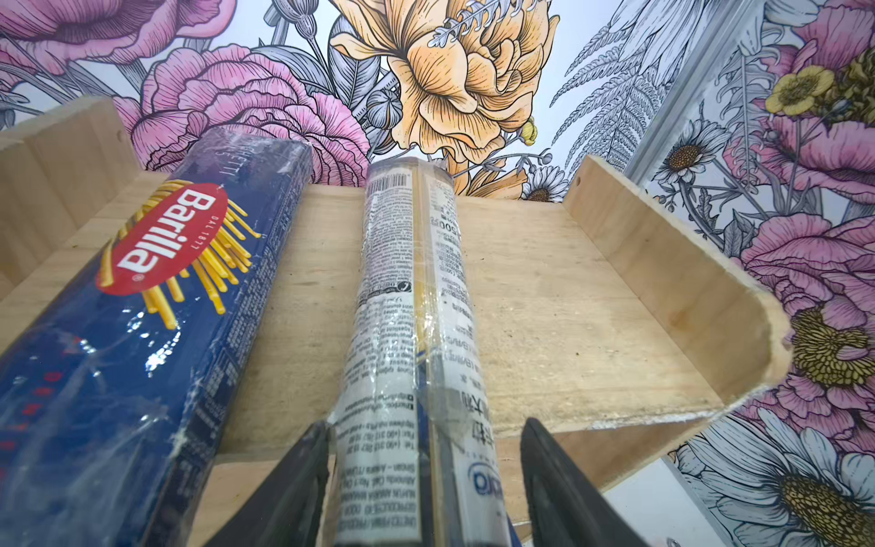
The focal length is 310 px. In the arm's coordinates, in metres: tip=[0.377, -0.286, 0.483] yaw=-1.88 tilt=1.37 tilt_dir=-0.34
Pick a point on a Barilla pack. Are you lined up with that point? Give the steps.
Barilla pack: pixel (120, 373)
Going straight down, the gripper lands at: (422, 444)
Gap right in the picture ≈ -0.093 m
Gap up in the picture ≈ 0.011 m
Picture right, in the arm's axes = (cos(yaw), sin(yaw)) = (cos(-1.88), sin(-1.88)) = (-0.304, -0.953)
Picture up, in the arm's axes = (-sin(yaw), cos(yaw)) = (0.953, -0.304)
Move = gap right × picture right + gap up × picture up = -0.093 × (-0.304, -0.953) + 0.011 × (0.953, -0.304) = (0.039, 0.085) m
Goal = tip + move = (0.377, -0.286) + (0.039, 0.085) = (0.416, -0.201) m
Distance to move = √(0.039² + 0.085²) = 0.094 m
Lined up (within 0.02 m)? 0.094 ≥ 0.02, so no
